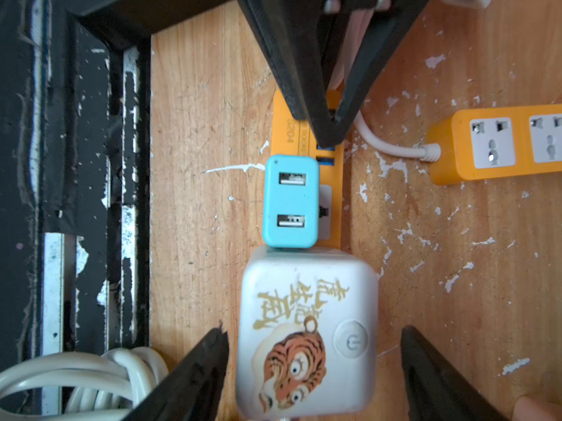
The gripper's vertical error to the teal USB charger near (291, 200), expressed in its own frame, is 4.3 cm up.
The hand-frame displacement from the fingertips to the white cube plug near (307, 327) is 0.3 cm to the left, 1.1 cm up and 0.3 cm back.
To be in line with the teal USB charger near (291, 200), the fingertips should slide 1.1 cm to the left.
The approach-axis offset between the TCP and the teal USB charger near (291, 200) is 3.3 cm.
